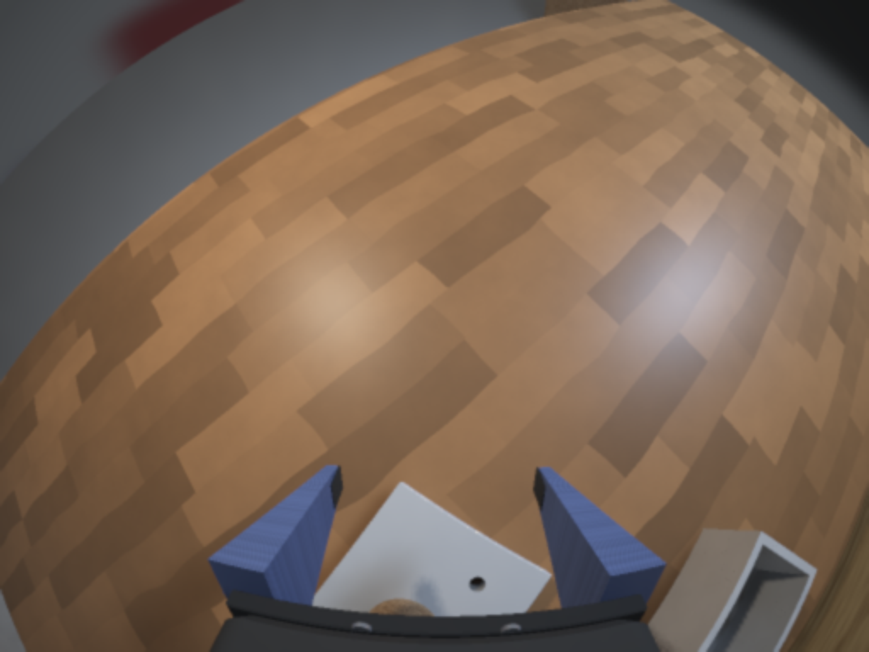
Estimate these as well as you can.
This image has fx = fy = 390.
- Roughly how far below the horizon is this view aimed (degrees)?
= 66
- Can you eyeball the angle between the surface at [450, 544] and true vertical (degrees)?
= 90
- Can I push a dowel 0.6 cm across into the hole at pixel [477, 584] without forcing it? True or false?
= true
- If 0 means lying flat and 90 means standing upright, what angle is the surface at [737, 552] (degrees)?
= 90
